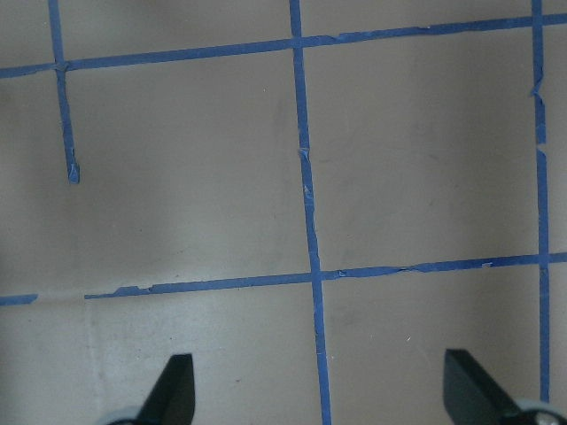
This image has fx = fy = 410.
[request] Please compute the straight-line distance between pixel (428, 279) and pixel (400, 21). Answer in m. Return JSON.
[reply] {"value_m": 0.262}
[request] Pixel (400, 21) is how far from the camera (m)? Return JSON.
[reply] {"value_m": 0.403}
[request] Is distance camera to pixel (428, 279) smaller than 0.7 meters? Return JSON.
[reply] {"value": true}
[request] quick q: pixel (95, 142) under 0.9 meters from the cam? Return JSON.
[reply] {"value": true}
